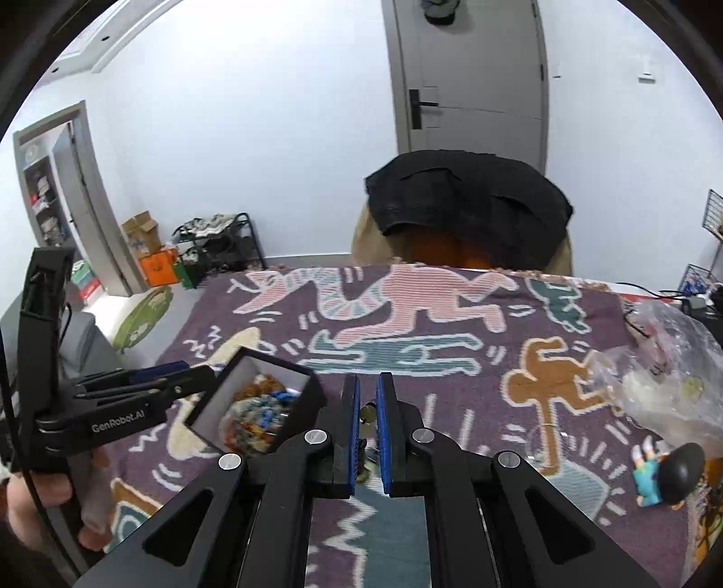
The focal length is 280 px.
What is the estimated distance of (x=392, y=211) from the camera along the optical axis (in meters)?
0.544

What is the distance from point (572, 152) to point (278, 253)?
196.6 cm

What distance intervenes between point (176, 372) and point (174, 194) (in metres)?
2.210

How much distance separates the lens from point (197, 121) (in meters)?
1.260

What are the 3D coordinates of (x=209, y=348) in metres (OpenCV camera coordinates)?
(-0.240, 0.057, 0.377)

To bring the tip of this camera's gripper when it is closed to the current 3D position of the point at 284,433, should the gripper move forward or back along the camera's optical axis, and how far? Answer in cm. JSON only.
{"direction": "forward", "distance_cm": 9.0}

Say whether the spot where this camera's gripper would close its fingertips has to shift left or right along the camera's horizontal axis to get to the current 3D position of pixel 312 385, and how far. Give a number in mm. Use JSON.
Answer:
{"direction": "left", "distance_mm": 52}

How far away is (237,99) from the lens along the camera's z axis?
1.184 metres

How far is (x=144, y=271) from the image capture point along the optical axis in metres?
1.993

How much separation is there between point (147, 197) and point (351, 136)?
177.8cm

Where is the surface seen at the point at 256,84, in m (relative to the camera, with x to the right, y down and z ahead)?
(-0.638, -1.319, 1.125)

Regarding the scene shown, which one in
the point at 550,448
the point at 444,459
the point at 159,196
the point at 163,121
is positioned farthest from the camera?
the point at 159,196

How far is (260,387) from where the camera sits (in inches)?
11.38

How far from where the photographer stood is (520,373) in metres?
0.291

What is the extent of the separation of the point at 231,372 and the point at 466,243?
53.6cm

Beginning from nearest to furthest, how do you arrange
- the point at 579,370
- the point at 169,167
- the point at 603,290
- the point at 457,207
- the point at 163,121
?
1. the point at 579,370
2. the point at 603,290
3. the point at 457,207
4. the point at 163,121
5. the point at 169,167

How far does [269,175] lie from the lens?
1525 millimetres

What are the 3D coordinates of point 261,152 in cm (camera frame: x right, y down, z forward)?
(-63.8, -97.6, 142.2)

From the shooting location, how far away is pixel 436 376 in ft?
1.007

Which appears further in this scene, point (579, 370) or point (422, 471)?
point (579, 370)

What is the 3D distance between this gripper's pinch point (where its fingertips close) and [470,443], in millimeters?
177

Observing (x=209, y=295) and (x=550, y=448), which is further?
(x=209, y=295)

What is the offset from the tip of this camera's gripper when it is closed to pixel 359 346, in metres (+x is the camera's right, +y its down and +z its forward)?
(-0.010, 0.009, 0.227)

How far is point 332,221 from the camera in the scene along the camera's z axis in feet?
5.621

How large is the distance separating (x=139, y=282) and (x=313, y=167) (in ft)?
6.661

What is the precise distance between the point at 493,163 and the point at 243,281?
60.1 centimetres

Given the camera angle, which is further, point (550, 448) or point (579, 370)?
point (579, 370)
